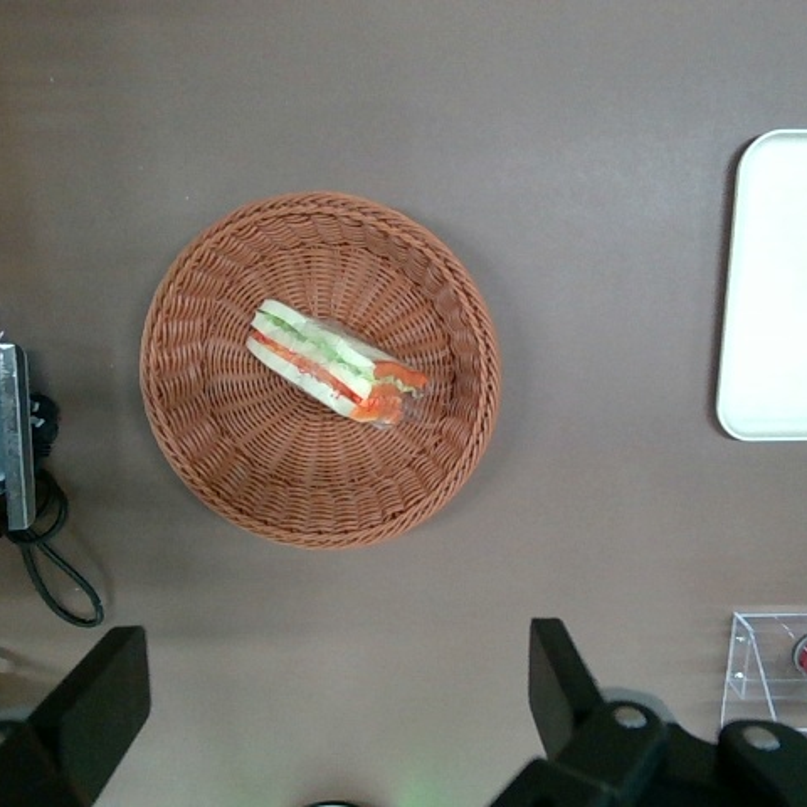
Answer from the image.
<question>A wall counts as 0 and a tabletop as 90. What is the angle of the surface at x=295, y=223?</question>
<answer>31°</answer>
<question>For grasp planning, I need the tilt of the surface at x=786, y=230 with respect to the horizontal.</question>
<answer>0°</answer>
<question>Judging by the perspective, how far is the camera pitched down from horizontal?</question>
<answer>77°</answer>
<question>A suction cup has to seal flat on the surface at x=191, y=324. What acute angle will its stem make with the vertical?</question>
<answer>53°</answer>
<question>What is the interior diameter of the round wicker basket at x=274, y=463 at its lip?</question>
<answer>11 inches</answer>
